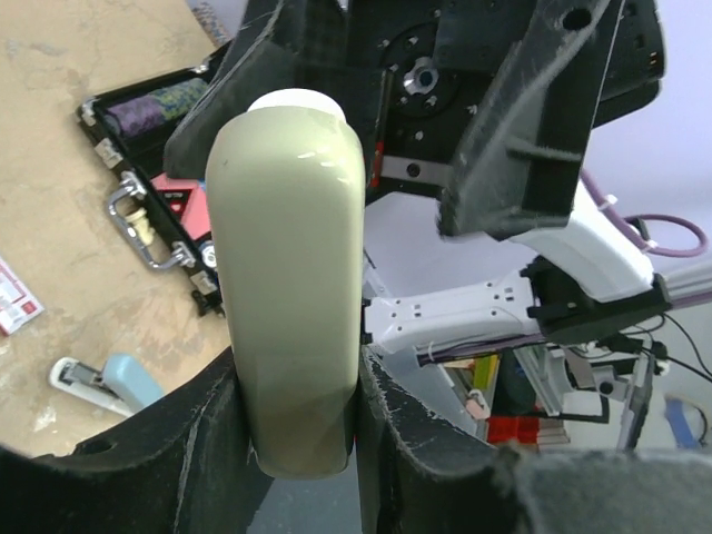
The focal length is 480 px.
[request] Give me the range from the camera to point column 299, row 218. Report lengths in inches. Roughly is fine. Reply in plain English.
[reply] It's 3 in away.
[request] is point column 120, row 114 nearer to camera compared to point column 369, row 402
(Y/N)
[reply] N
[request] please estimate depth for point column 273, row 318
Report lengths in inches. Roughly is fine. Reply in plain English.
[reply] 4 in.
